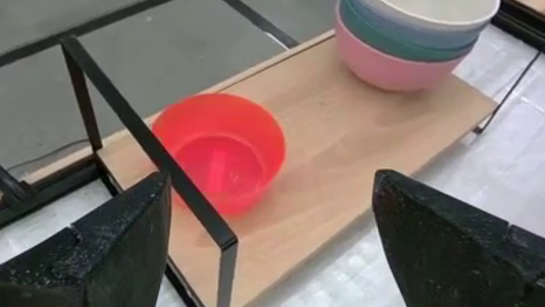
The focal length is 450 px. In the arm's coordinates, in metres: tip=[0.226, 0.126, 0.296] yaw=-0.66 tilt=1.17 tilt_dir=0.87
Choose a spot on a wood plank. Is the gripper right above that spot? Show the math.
Wood plank: at (360, 129)
Spot straight below the gripper: below the picture
Error right in the picture ≈ 0.147 m
Error up in the picture ≈ 0.265 m
Picture right, in the arm's axes = (cos(yaw), sin(yaw)) = (cos(-0.66), sin(-0.66)) = (0.790, -0.613)
Picture up, in the arm's axes = (-sin(yaw), cos(yaw)) = (0.613, 0.790)
Move = error right * picture right + error up * picture up = 0.147 * (0.790, -0.613) + 0.265 * (0.613, 0.790) = (0.279, 0.119) m
Goal = tip + move = (0.226, 0.126) + (0.279, 0.119) = (0.505, 0.245) m
Length of the move = sqrt(0.279^2 + 0.119^2) = 0.303 m
Lined up (within 0.02 m)? 0.303 >= 0.02, so no
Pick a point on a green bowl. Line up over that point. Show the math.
Green bowl: at (403, 50)
Spot straight below the gripper: below the picture
Error right in the picture ≈ 0.169 m
Error up in the picture ≈ 0.291 m
Picture right, in the arm's axes = (cos(yaw), sin(yaw)) = (cos(-0.66), sin(-0.66)) = (0.790, -0.613)
Picture up, in the arm's axes = (-sin(yaw), cos(yaw)) = (0.613, 0.790)
Move = error right * picture right + error up * picture up = 0.169 * (0.790, -0.613) + 0.291 * (0.613, 0.790) = (0.312, 0.126) m
Goal = tip + move = (0.226, 0.126) + (0.312, 0.126) = (0.538, 0.252) m
Length of the move = sqrt(0.312^2 + 0.126^2) = 0.336 m
Already lined up (within 0.02 m)? 0.336 >= 0.02, so no
